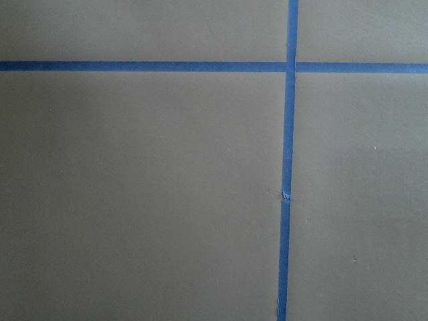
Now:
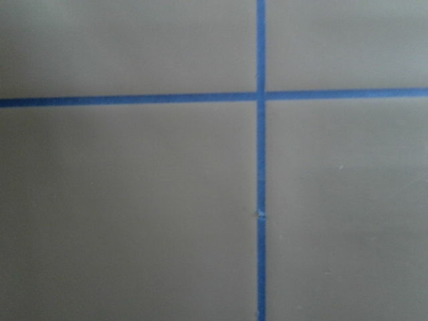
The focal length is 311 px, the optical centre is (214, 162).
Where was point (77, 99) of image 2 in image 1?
[87, 65]
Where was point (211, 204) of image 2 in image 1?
[232, 184]
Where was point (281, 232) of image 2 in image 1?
[307, 216]
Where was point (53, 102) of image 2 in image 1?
[61, 67]
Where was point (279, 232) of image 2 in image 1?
[304, 216]
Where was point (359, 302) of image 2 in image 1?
[385, 292]
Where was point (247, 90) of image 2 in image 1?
[275, 60]
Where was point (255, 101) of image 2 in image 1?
[284, 73]
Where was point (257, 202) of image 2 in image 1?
[282, 183]
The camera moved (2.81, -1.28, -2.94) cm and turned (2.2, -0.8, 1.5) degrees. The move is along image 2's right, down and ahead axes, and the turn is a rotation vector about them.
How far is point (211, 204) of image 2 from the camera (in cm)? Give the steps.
Same point in image 1: (232, 184)
Lens distortion: small
Corrected for the turn = (232, 184) rotated by (-2.2, 0.8, -1.5) degrees = (237, 196)
Disparity in x = 237 - 211 = 26 px
Pixels from centre = 237 - 214 = 23 px
Depth = (focal length · move right - pixels from centre · move ahead) / disparity = (311 · 2.81 - 23 · (-2.94)) / 26 = (873.91 - (-67.62)) / 26 = 941.53 / 26 = 36.2 cm
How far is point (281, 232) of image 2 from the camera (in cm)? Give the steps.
Same point in image 1: (307, 216)
Lens distortion: small
Corrected for the turn = (307, 216) rotated by (-2.2, 0.8, -1.5) degrees = (314, 226)
Disparity in x = 314 - 281 = 33 px
Pixels from centre = 314 - 214 = 100 px
Depth = (focal length · move right - pixels from centre · move ahead) / disparity = (311 · 2.81 - 100 · (-2.94)) / 33 = (873.91 - (-294)) / 33 = 1167.91 / 33 = 35.4 cm
